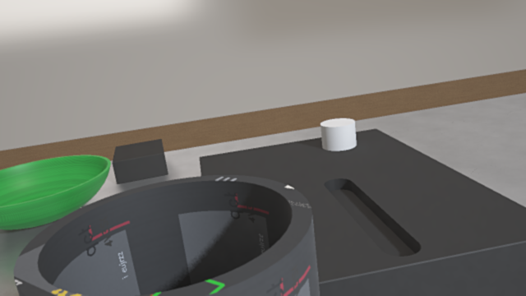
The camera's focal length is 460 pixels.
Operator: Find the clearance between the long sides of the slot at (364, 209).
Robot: approximately 1.8 cm
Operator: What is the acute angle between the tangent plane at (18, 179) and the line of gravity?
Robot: approximately 36°
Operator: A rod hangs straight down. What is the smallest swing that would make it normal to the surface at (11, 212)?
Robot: approximately 63°
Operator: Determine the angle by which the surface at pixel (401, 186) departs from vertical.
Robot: approximately 90°
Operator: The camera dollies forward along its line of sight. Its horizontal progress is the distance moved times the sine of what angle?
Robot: approximately 74°
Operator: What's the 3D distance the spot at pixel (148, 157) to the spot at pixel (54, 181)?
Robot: approximately 10.2 cm
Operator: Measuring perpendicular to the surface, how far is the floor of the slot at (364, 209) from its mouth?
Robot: approximately 0.8 cm
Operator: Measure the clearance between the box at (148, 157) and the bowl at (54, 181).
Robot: approximately 1.4 cm
